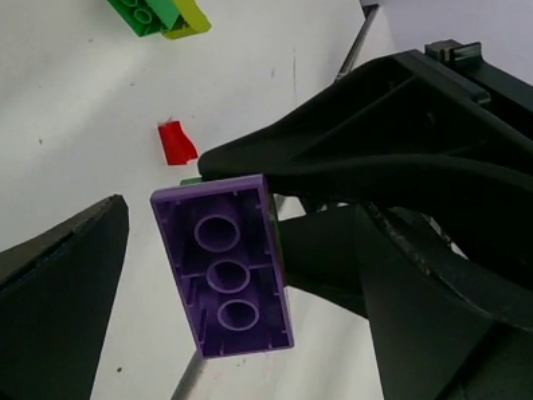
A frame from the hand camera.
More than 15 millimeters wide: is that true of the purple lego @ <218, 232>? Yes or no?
yes
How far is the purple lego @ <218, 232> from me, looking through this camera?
I'd say 152 millimeters.
